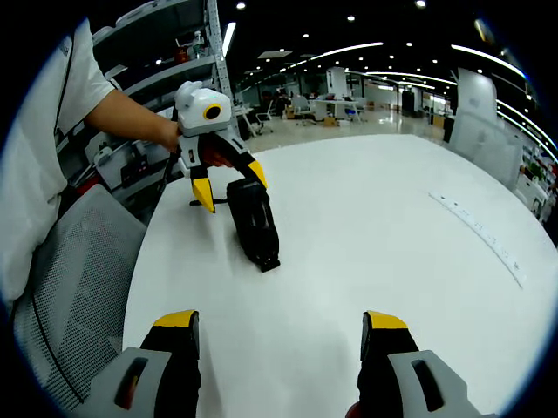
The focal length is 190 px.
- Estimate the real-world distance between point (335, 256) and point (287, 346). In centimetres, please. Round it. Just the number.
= 12
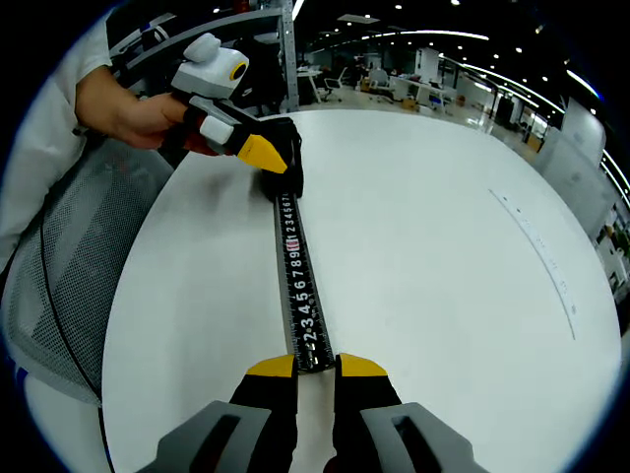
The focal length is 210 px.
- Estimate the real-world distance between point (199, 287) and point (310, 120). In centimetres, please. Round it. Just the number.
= 49
